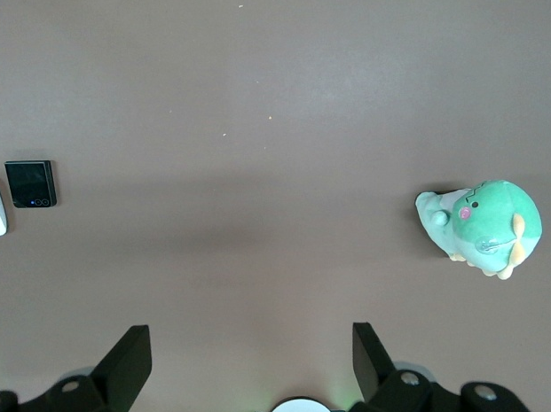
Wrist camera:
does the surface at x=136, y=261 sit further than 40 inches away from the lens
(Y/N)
N.
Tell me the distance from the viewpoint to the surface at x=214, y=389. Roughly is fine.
28 inches.
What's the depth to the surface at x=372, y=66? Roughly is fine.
22 inches.
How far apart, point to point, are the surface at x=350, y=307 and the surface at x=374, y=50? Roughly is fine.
18 inches.
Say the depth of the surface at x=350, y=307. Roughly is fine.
26 inches.
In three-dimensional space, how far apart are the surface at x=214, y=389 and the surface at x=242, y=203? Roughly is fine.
16 inches.
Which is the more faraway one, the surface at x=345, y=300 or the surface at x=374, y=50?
The surface at x=345, y=300.
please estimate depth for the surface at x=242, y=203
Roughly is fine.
24 inches.
